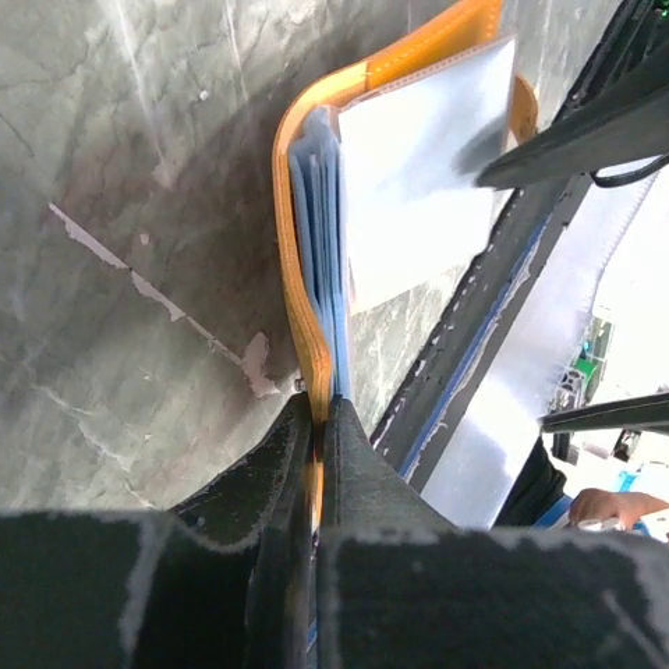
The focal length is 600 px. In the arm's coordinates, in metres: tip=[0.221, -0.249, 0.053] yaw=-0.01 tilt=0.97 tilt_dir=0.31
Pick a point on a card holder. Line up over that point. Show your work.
Card holder: pixel (463, 27)
Spot straight below the gripper: (195, 342)
Error right in the image ≈ 0.095 m
Error up in the image ≈ 0.073 m
Image right, in the arm's axes = (cos(yaw), sin(yaw)) = (cos(-0.01), sin(-0.01)) = (1.000, -0.010)
Image up, in the arm's axes = (-sin(yaw), cos(yaw)) = (0.010, 1.000)
Move = error right * image right + error up * image up = 0.095 * (1.000, -0.010) + 0.073 * (0.010, 1.000) = (0.096, 0.072) m
Target = tip + move = (0.221, -0.249) + (0.096, 0.072) = (0.317, -0.177) m
Distance to move = sqrt(0.096^2 + 0.072^2) = 0.120 m
Lined up to begin with (within 0.02 m)? 0.120 >= 0.02, so no
